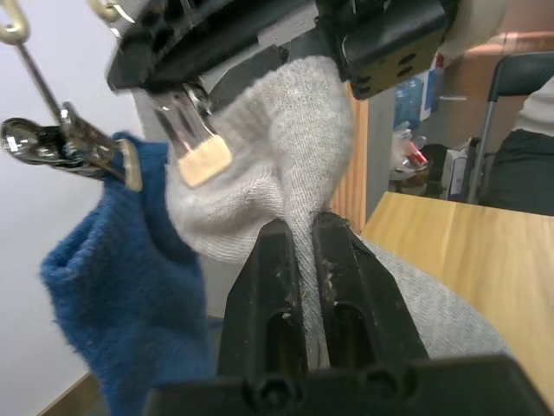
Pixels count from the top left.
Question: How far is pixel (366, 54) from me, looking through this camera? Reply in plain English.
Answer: The depth of pixel (366, 54) is 9 centimeters.

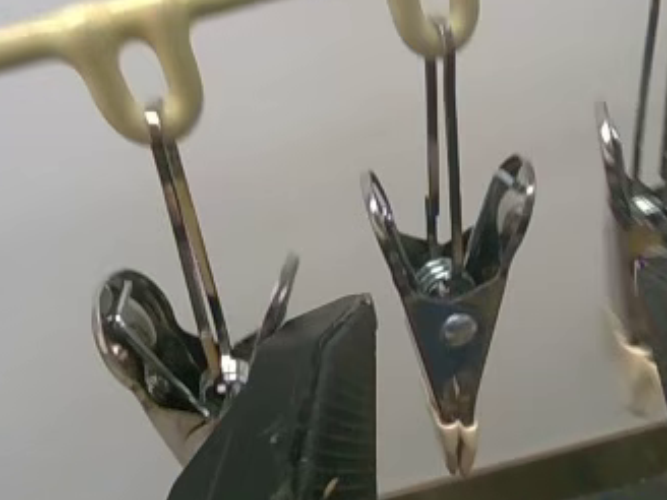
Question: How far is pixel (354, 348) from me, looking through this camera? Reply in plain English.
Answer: The depth of pixel (354, 348) is 9 centimeters.

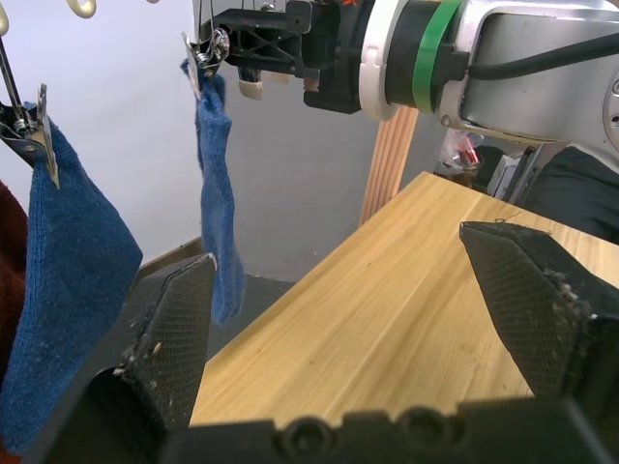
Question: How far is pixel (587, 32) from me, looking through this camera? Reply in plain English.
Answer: The depth of pixel (587, 32) is 14 centimeters.

